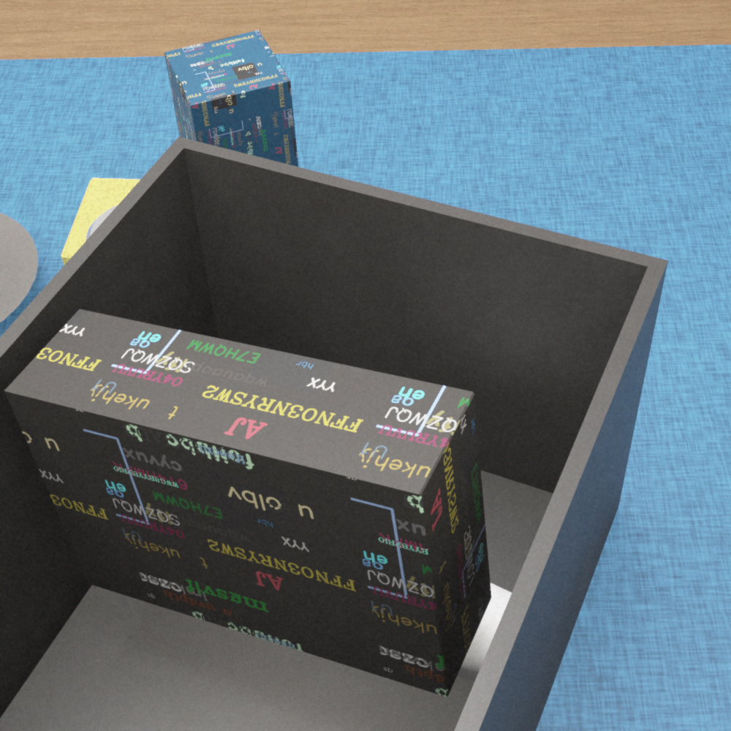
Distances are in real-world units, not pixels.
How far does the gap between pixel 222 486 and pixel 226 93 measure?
323 millimetres

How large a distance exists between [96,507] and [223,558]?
0.075 meters

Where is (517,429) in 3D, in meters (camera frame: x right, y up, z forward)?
(0.098, -0.041, 0.772)

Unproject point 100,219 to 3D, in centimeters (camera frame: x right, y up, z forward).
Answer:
(-18.7, 10.3, 84.7)

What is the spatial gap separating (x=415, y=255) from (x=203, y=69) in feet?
0.725

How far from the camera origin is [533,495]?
80.3 centimetres

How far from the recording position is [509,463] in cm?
80.1

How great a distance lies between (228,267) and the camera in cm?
78.0

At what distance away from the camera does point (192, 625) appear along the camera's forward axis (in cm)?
74.5

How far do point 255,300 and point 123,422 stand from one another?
0.240 meters

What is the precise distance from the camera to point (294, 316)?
78.7 cm

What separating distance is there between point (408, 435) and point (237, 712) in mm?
259

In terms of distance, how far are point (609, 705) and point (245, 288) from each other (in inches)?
13.56

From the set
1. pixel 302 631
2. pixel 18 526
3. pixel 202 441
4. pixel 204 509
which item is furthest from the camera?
pixel 18 526

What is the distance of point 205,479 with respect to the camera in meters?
0.569

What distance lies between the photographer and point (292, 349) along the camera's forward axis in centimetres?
81.3

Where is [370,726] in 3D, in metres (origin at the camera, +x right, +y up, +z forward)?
(0.003, -0.209, 0.695)

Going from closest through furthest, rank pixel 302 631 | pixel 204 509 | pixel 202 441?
pixel 202 441, pixel 204 509, pixel 302 631

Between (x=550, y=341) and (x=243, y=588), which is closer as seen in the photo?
(x=243, y=588)

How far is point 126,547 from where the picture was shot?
25.42 inches

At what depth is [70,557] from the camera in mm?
731

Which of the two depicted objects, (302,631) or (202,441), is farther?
(302,631)
